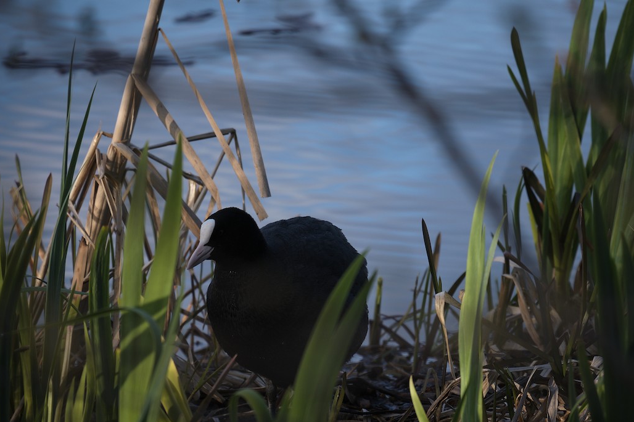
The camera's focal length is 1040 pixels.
Question: For the eurasian coot at pixel [272, 286], is its width over 7.6 cm?
Answer: yes

Question: Please determine how far apart the dry reed stalk at pixel [222, 139] and the eurasian coot at pixel [272, 286] are. Use a full sentence.
Answer: distance from the dry reed stalk at pixel [222, 139] to the eurasian coot at pixel [272, 286] is roughly 21.3 cm

Question: I need the length of the dry reed stalk at pixel [222, 139]. Use a full sentence.
Answer: The object referred to as the dry reed stalk at pixel [222, 139] is roughly 19.8 cm long.

Question: Which is farther away in this picture, the dry reed stalk at pixel [222, 139] or the eurasian coot at pixel [272, 286]? Use a full sentence.
Answer: Between the dry reed stalk at pixel [222, 139] and the eurasian coot at pixel [272, 286], the more distant from the lens is the eurasian coot.

